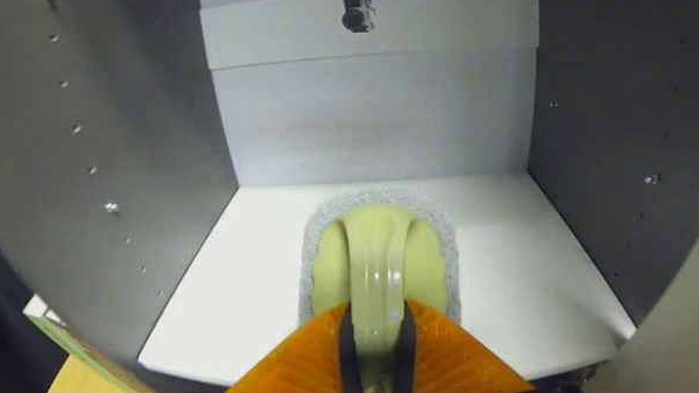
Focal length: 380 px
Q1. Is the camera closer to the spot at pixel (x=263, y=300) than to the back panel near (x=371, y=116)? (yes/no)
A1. yes

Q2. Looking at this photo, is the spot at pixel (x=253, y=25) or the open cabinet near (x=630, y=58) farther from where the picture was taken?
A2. the spot at pixel (x=253, y=25)

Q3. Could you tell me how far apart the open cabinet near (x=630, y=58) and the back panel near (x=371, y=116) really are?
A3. 0.272m

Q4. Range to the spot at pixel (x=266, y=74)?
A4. 0.380m

